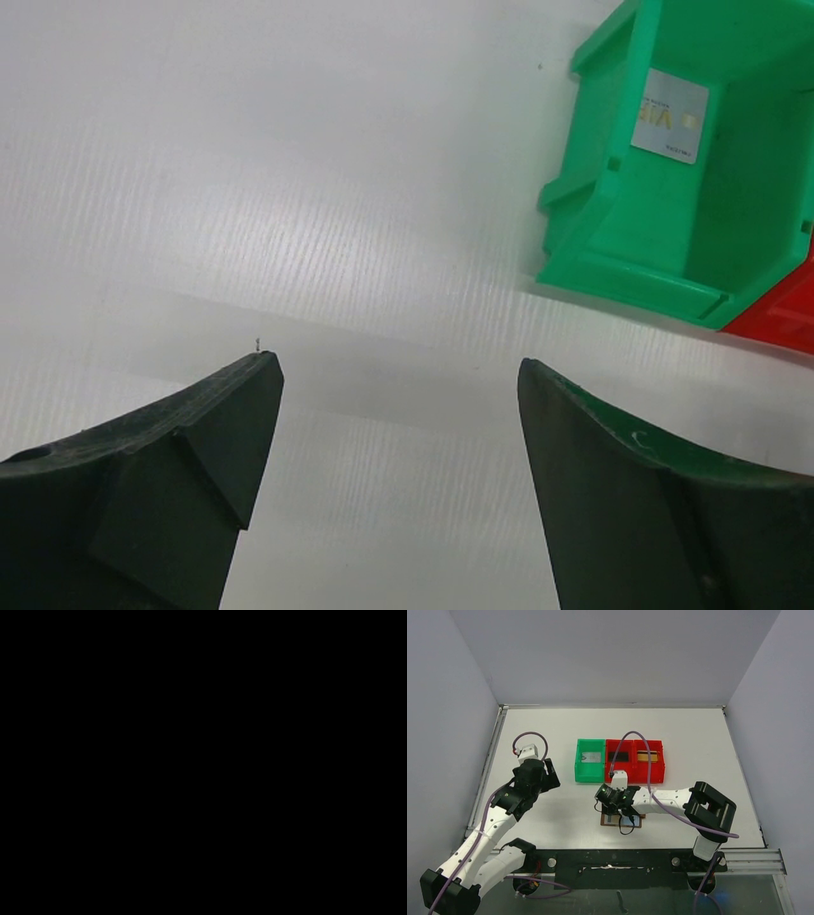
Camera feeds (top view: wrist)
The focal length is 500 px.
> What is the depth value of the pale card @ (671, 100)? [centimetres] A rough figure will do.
32
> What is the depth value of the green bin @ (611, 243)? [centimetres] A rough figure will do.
32
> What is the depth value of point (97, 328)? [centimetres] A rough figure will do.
27
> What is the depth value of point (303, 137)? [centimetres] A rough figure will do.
29
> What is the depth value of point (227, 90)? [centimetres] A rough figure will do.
28
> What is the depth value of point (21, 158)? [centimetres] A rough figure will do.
26
